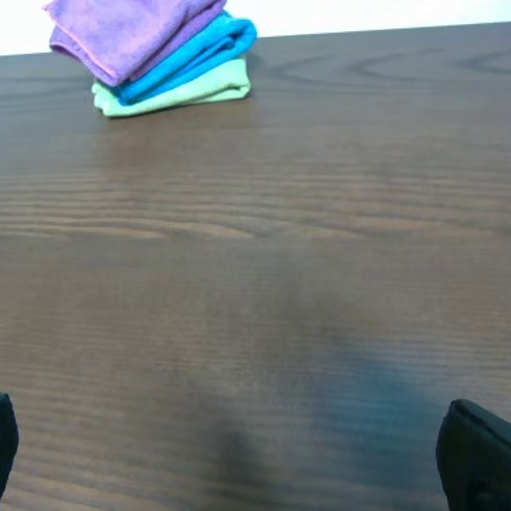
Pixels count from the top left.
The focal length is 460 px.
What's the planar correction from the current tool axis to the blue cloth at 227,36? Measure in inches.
0.1 right and 2.7 up
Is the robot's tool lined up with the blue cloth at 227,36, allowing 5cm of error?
no
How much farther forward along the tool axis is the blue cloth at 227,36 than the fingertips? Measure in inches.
16.5
